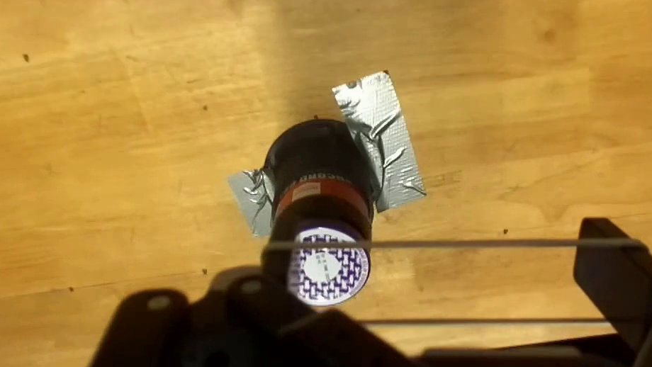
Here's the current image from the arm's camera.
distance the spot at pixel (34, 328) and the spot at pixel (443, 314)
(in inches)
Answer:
roughly 16.7 inches
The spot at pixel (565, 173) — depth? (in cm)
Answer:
roughly 45.9 centimeters
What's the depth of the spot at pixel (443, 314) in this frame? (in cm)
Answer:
roughly 53.4 centimeters
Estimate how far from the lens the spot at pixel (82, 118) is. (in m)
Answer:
roughly 0.441 meters
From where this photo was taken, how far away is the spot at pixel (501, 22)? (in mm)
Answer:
roughly 396 millimeters
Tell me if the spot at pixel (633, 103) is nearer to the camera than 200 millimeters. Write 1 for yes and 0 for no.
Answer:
0
